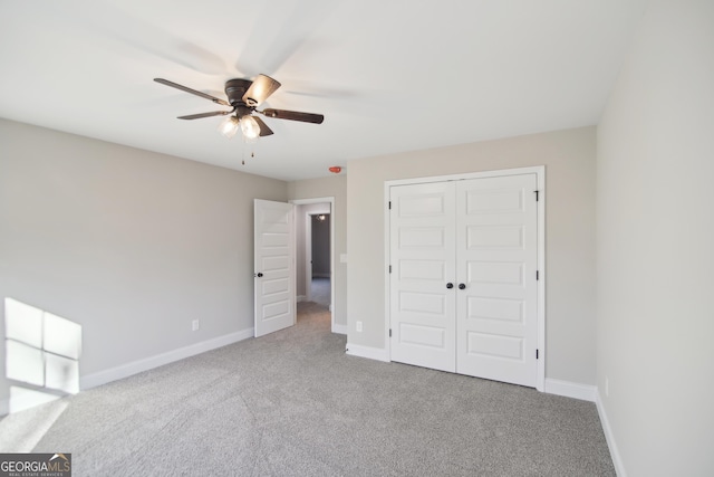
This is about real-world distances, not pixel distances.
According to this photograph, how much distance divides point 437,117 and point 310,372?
2.92m

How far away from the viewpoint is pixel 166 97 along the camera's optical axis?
2258 millimetres

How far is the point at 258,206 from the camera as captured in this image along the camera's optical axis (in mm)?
4789

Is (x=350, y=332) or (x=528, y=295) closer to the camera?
(x=528, y=295)

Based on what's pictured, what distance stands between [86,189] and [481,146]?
4053 mm

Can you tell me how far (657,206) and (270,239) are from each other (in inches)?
179

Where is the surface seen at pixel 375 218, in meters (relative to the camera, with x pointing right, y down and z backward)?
(0.23, -0.25, -3.88)

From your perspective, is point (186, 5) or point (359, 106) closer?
point (186, 5)

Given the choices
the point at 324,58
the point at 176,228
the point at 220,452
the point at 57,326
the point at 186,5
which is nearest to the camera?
the point at 186,5

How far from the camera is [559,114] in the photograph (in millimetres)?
2588

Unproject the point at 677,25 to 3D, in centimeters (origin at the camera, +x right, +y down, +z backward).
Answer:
(110, -73, -107)

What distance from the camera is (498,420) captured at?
254 centimetres

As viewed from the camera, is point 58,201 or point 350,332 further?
point 350,332

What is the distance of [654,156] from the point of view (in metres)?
1.35

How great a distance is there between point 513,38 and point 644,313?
1502 mm

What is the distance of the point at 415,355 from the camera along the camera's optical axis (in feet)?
12.0

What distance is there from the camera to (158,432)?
2373mm

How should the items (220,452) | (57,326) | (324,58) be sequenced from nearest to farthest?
(324,58) → (220,452) → (57,326)

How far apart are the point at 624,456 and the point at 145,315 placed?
4384mm

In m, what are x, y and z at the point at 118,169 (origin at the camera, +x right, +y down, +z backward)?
(-2.56, -0.74, -3.34)

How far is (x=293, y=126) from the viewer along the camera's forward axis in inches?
114

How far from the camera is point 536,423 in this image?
8.17ft

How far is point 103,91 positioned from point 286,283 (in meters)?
3.64
